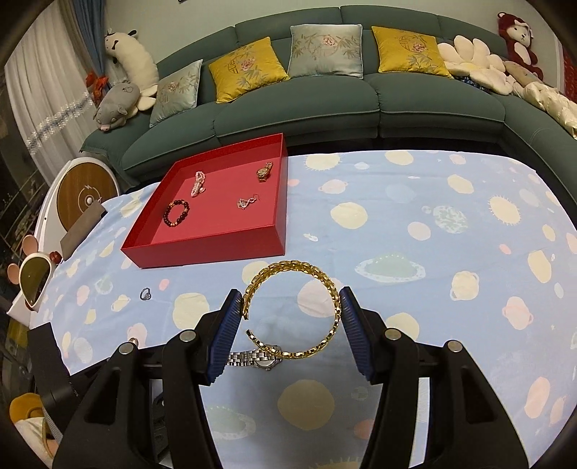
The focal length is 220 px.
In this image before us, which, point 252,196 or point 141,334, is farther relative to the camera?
point 252,196

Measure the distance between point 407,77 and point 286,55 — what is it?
2.302 feet

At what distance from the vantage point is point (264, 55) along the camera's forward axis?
958mm

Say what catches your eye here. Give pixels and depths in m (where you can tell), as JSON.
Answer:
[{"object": "gold bangle", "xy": [294, 310]}, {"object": "bead bracelet", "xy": [177, 213]}, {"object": "earring", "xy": [247, 202], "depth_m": 0.329}, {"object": "table", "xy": [469, 224], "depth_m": 0.215}]

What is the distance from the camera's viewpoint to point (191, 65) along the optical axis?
103.4cm

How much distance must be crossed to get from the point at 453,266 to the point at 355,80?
3.109 feet

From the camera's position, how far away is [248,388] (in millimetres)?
161

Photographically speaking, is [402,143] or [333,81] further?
[402,143]

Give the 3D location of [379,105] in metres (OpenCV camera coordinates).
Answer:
(0.354, -0.502, 0.707)

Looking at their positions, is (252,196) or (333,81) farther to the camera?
(333,81)

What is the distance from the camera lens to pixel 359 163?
13.44 inches

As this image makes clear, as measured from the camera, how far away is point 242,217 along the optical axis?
31.4 centimetres

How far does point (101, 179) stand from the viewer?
36.47 inches

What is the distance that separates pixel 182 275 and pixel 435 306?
29.7 centimetres

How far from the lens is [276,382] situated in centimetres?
16.1

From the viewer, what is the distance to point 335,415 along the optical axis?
5.14 inches

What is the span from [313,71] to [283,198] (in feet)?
3.487

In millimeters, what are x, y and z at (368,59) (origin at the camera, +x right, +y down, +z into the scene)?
(444, -968, 887)
